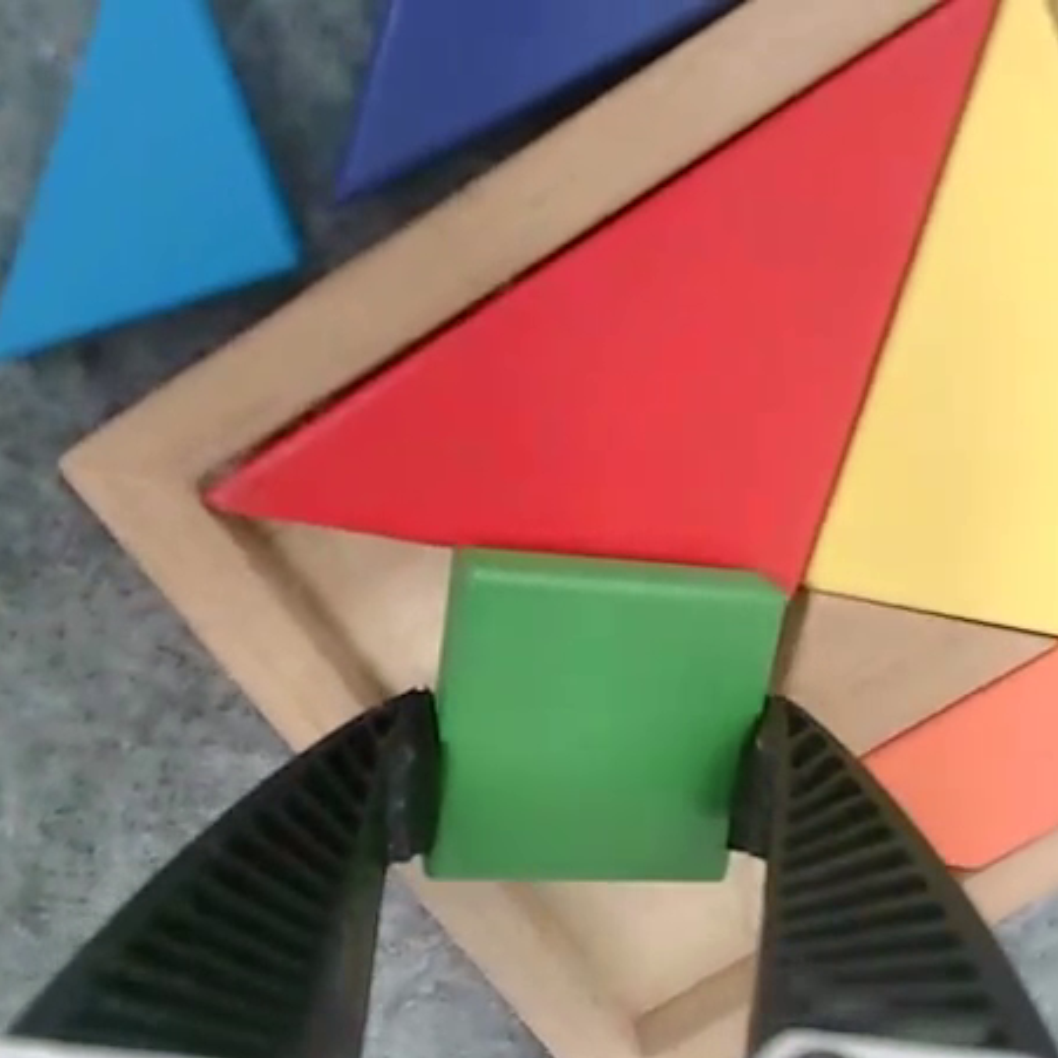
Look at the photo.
Q1. How about the green square located at (604, 683), does it exceed 2 cm across?
A1. Yes

Q2. Compare the yellow triangle located at (1023, 397) with the tray located at (580, 1021): which one is closer to the camera? Reply in plain English.
A2. Should be the yellow triangle.

Q3. Tell me the distance from the viewpoint to the red triangle located at (627, 374). No need to be exact. Reply in plain English.
A3. The red triangle located at (627, 374) sits about 12 cm away.

Q4. What's the length of the vector from the green square located at (604, 683) to the light blue triangle located at (134, 191)? No need to be exact. Reply in plain English.
A4. The distance is about 7 cm.

